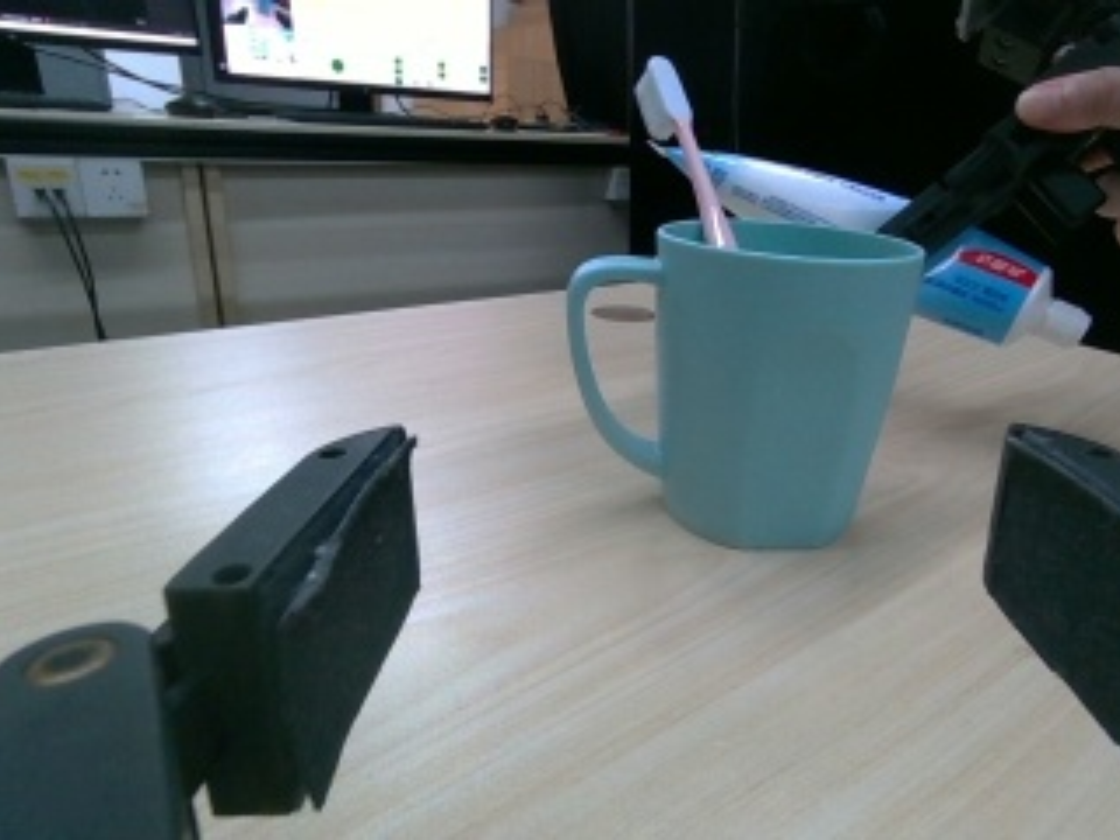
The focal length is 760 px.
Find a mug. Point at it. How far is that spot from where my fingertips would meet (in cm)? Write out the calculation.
Where the fingertips would meet: at (692, 471), depth ≈ 11.4 cm
Mug: at (761, 383), depth ≈ 23.2 cm
Forward = object depth - fingertip depth = 23.2 - 11.4 = 11.8 cm
Right of the fingertips ≈ 3.1 cm
Down from the fingertips ≈ -1.9 cm
Total distance = √(forward² + right² + down²) = √(11.8² + 3.1² + (-1.9)²) = 12.3 cm
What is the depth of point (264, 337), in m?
0.454
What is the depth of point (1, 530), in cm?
24.3
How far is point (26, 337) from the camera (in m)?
1.169
